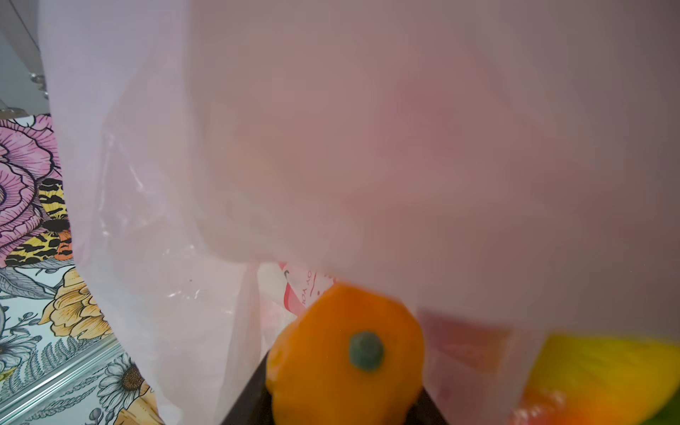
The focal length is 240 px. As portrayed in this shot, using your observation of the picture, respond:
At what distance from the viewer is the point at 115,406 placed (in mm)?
540

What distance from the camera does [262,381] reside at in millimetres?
75

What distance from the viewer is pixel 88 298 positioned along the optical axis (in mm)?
493

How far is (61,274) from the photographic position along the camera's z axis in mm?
424

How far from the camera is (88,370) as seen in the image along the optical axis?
1.852 feet

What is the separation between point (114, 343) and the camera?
59.7cm

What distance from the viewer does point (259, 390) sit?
0.229 ft

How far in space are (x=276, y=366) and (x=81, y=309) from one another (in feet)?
2.25

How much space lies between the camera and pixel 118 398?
1.804 feet

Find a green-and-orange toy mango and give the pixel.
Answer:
[345, 353]

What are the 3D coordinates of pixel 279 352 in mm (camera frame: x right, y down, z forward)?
(-12, 27, 55)

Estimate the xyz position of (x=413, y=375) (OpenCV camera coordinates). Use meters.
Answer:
(0.020, 0.036, 0.061)

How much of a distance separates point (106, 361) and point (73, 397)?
0.08 m

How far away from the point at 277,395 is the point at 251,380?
0.02 metres
